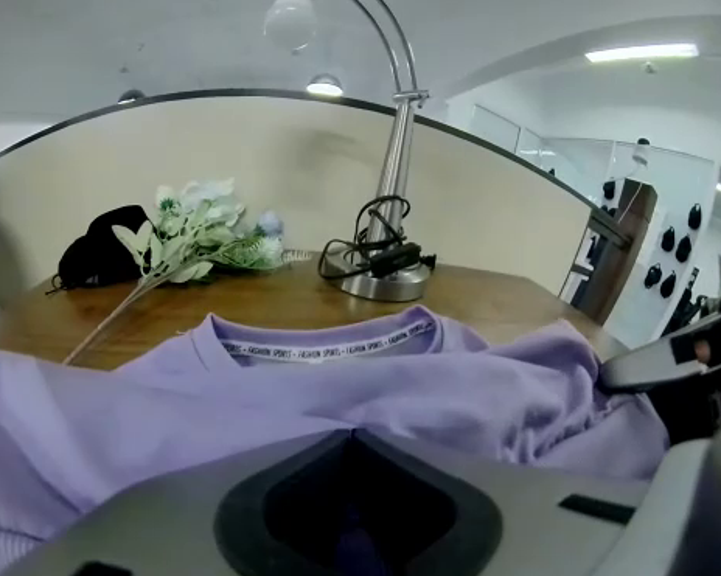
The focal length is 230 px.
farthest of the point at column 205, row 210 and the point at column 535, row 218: the point at column 535, row 218
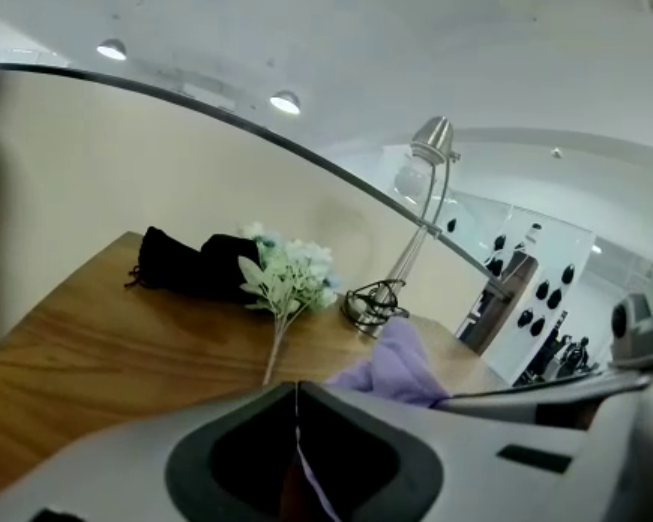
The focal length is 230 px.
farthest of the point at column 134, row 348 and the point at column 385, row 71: the point at column 385, row 71
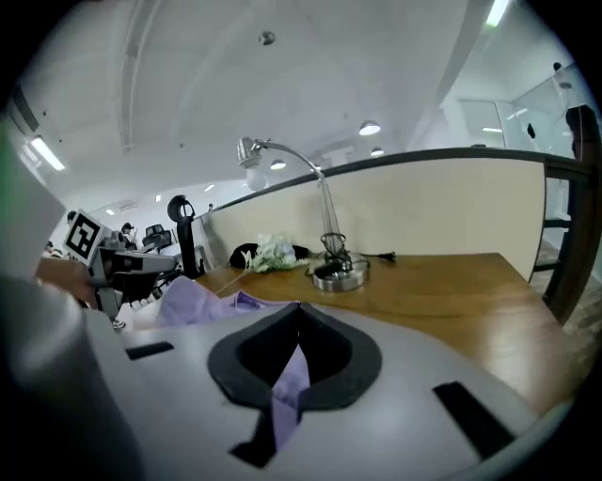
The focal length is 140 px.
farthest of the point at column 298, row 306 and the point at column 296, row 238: the point at column 296, row 238
